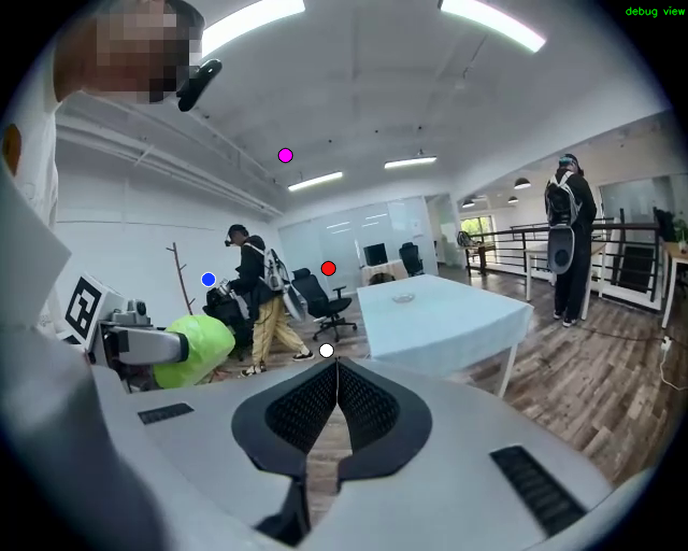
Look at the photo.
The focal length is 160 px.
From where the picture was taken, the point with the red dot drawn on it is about 4.59 m away.
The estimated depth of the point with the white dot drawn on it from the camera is 2.01 m.
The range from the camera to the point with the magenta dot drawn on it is 3.14 m.
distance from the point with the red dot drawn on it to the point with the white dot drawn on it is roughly 2.84 m
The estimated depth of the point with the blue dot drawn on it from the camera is 2.27 m.
